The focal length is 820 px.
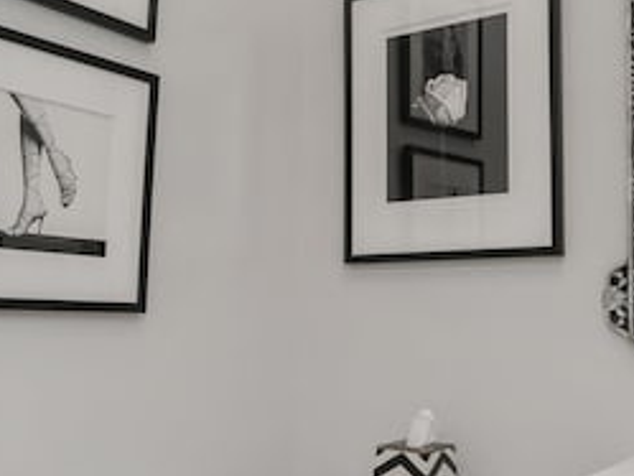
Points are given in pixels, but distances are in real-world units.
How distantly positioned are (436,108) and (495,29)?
195 millimetres

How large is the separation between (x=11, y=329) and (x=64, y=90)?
16.7 inches

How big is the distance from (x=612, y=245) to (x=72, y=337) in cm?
100

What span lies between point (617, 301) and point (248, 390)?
32.4 inches

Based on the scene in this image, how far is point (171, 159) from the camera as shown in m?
1.70

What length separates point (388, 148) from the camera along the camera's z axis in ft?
5.97

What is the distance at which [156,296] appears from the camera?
5.41 ft

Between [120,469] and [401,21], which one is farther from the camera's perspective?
[401,21]

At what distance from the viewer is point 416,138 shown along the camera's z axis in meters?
1.78

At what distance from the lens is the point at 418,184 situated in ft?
5.78

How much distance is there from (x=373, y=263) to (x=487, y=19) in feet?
1.84

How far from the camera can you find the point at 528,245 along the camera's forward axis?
5.18 ft

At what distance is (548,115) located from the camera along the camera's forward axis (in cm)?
159

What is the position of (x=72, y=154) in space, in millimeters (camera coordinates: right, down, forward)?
(-423, -141, 1504)

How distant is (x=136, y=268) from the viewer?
5.21 ft

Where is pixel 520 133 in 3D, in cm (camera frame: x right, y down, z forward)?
(41, -20, 163)

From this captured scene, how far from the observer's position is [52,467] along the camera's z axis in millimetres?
1432

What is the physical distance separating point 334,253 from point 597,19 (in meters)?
0.75

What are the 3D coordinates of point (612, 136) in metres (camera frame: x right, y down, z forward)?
(0.56, -0.19, 1.52)
